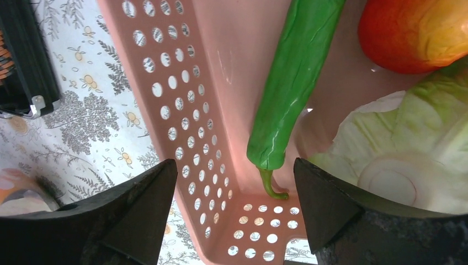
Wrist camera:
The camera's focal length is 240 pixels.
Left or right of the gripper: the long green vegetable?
Right.

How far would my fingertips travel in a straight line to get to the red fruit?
0.109 meters.

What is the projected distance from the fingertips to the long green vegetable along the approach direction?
0.044 meters.

